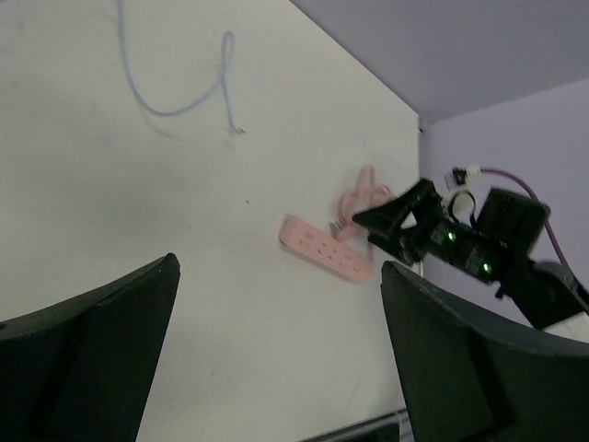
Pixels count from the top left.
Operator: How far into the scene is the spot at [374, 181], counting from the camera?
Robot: I'd estimate 73.9 cm.
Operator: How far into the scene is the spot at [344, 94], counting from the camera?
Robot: I'd estimate 69.4 cm.
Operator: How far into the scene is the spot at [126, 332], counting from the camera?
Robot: I'd estimate 10.4 cm.
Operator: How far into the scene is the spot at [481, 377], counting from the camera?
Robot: I'd estimate 7.0 cm.
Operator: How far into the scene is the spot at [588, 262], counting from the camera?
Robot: I'd estimate 69.5 cm.
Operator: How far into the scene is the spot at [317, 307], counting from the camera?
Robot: I'd estimate 58.4 cm.
